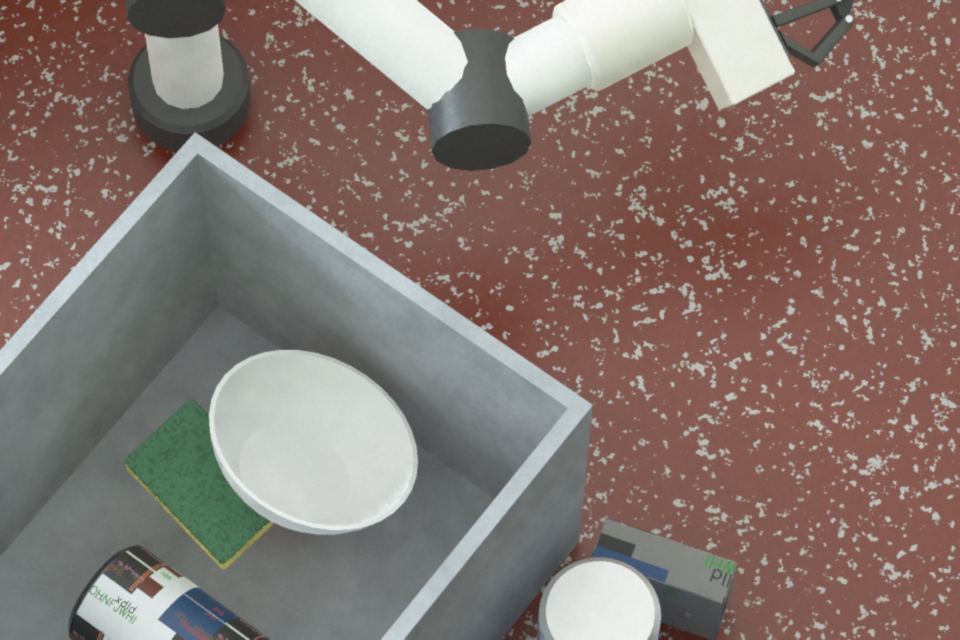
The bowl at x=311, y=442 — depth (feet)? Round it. 7 feet
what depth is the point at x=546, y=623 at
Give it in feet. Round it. 7 feet
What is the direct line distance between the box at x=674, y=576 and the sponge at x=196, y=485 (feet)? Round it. 1 foot
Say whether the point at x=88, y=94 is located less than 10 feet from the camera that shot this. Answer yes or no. yes
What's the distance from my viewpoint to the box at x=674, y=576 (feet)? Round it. 7 feet
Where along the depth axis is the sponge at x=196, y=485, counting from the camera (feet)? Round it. 7 feet
